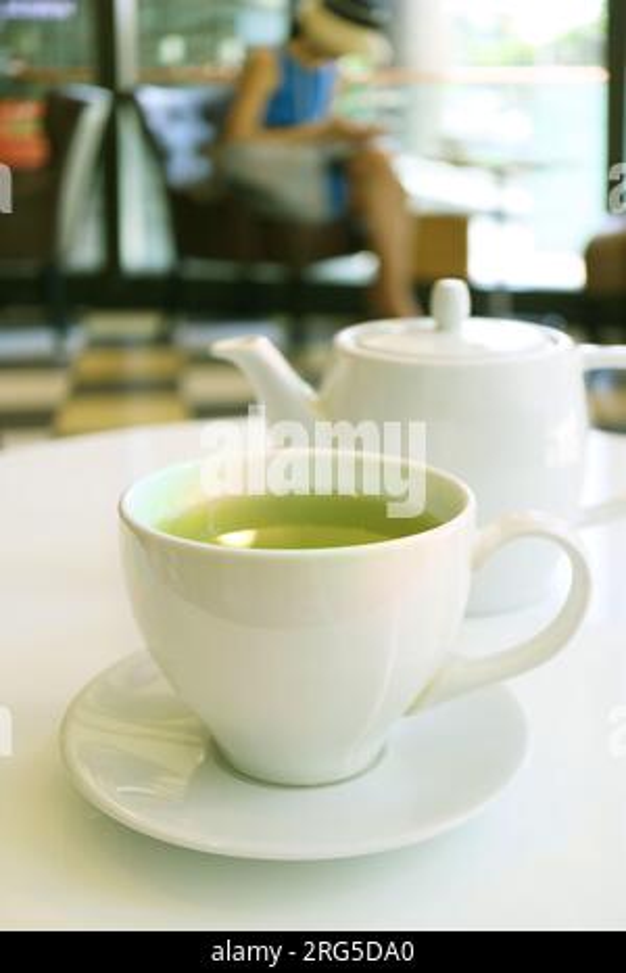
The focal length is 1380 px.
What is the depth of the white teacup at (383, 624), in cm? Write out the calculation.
Opposite edges: (129, 600), (589, 600)
Real span: about 14.9 cm
Apparent span = 589 - 129 = 460 px
Depth = focal length * real span / apparent span = 1380 * 14.9 / 460 = 44.7 cm
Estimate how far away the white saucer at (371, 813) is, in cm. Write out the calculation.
Opposite edges: (61, 729), (518, 770)
Real span: about 15.4 cm
Apparent span = sqrt((518 - 61)^2 + (770 - 729)^2) = 459 px
Depth = focal length * real span / apparent span = 1380 * 15.4 / 459 = 46.3 cm
